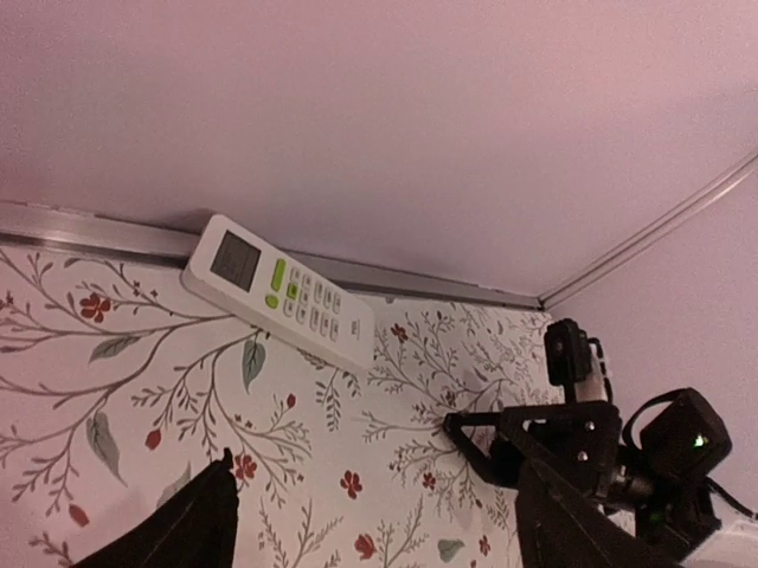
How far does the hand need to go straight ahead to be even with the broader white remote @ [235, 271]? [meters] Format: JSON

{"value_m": 0.144}

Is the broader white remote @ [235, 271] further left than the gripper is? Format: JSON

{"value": true}

